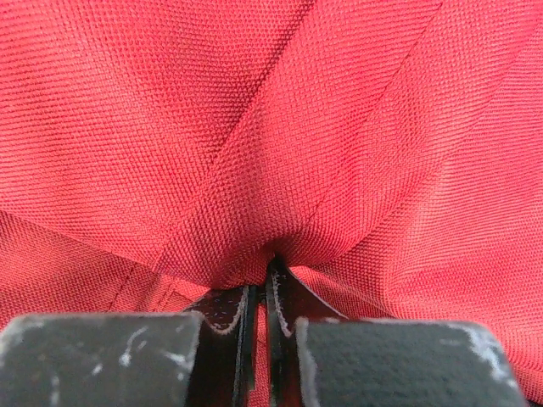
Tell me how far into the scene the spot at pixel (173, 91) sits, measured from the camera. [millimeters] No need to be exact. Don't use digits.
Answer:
Ninety-two millimetres
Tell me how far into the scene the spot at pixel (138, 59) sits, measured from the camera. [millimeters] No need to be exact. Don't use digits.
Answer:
Eighty-eight millimetres
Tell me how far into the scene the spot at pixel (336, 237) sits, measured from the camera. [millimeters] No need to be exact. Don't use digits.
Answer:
One hundred fourteen millimetres
